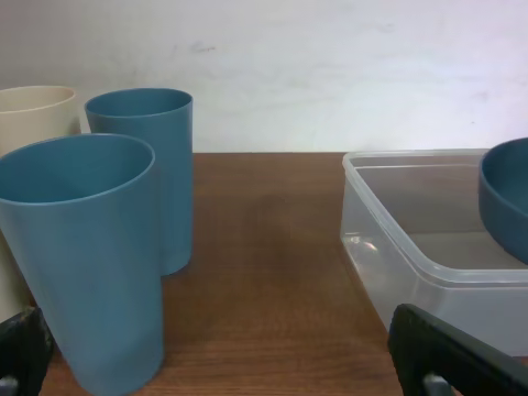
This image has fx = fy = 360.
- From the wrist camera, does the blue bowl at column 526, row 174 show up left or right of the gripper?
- right
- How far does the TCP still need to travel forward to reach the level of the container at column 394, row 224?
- 0.158 m
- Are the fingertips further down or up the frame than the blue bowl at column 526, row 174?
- down
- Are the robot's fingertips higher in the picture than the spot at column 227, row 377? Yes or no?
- yes
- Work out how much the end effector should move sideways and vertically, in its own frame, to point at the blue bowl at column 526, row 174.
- right by 0.318 m and down by 0.068 m
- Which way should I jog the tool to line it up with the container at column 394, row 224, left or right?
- right
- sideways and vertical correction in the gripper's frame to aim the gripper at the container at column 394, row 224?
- right by 0.127 m and down by 0.061 m
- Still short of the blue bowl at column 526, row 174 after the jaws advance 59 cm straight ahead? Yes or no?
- no
